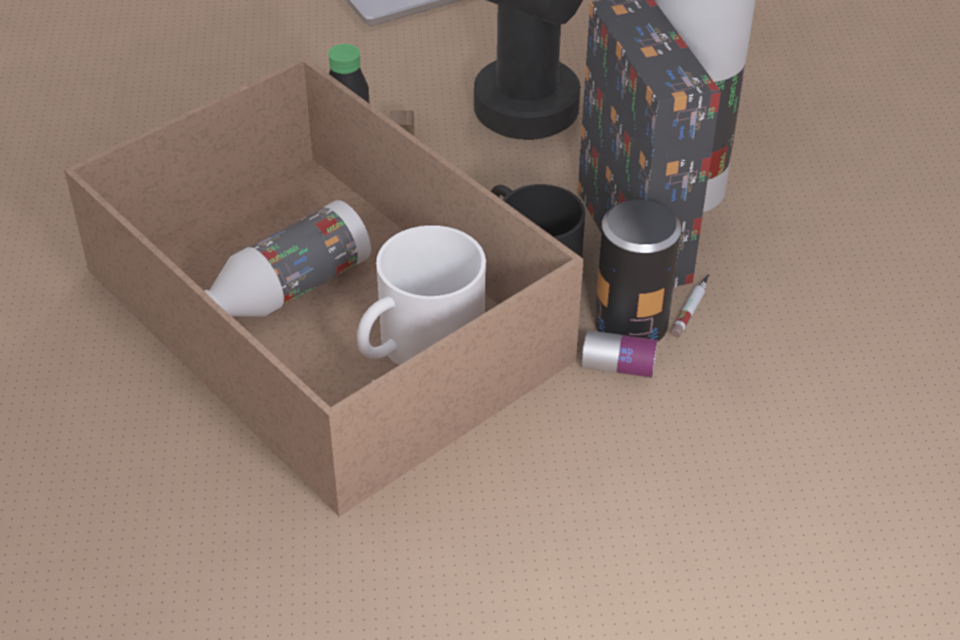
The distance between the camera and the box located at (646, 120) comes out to 1.24 meters.
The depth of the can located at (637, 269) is 1.24 meters.
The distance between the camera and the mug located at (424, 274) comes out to 1.32 meters.
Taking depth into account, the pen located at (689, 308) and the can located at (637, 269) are 0.11 meters apart.
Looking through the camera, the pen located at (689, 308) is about 1.33 meters away.
